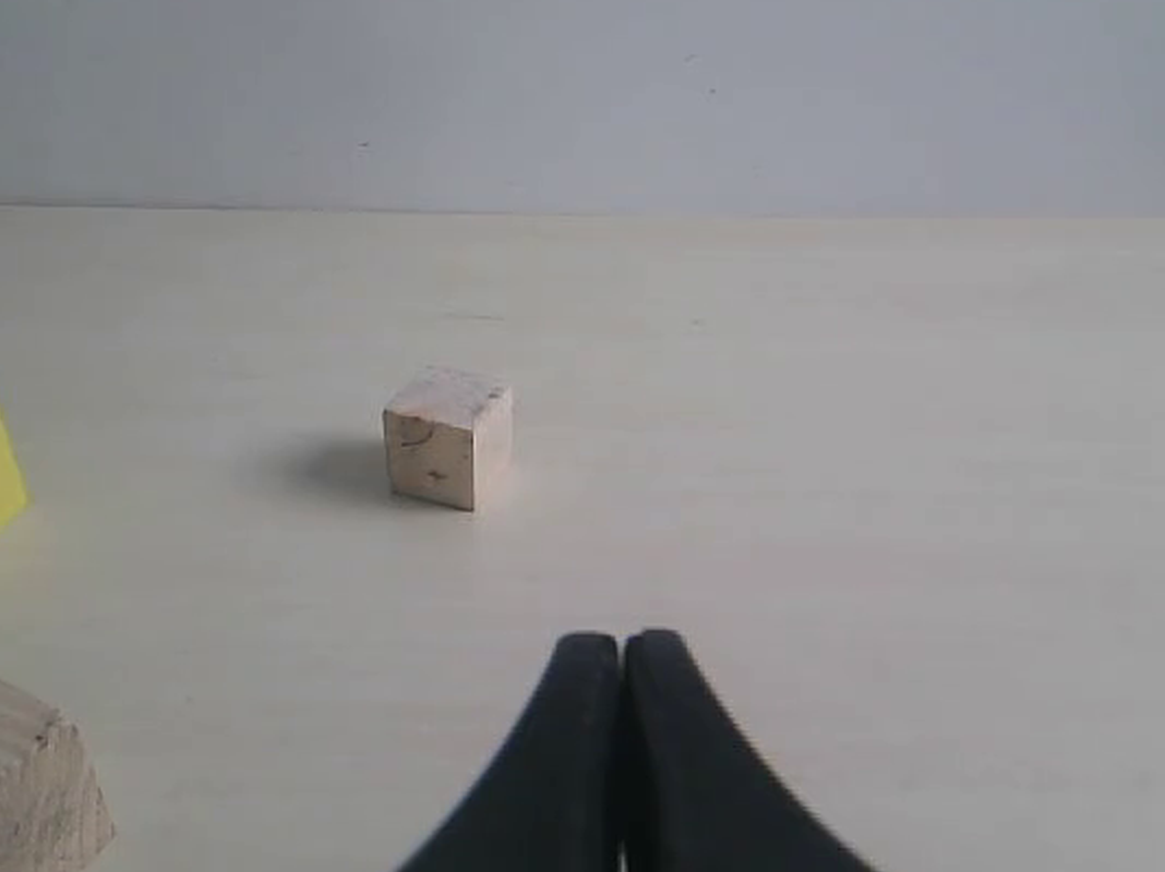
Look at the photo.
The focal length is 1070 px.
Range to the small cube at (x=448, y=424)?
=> 41.7 cm
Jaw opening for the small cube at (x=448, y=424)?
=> 5.1 cm
